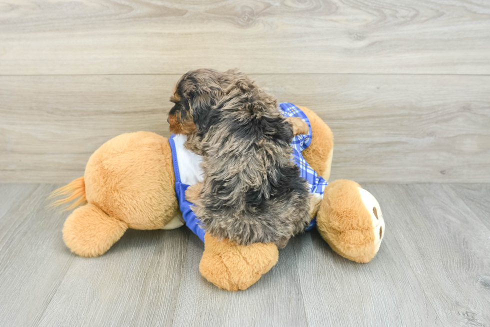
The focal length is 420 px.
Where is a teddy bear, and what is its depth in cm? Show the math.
Pixel: (162, 204)
Edge pixels: (52, 194), (382, 219)
Size in the image = √((382 − 52)² + (219 − 194)²) = 331 px
Actual size ≈ 45.7 cm
Depth = focal length × actual size ÷ size in the image = 420 × 45.7 ÷ 331 = 58.0 cm
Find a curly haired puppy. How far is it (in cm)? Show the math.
Pixel: (240, 157)
Edge pixels: (201, 69), (279, 246)
Size in the image = √((279 − 201)² + (246 − 69)²) = 193 px
Actual size ≈ 23.0 cm
Depth = focal length × actual size ÷ size in the image = 420 × 23.0 ÷ 193 = 50.1 cm
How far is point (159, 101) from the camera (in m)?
0.702
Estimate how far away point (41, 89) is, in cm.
69.7
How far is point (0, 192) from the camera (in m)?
0.756
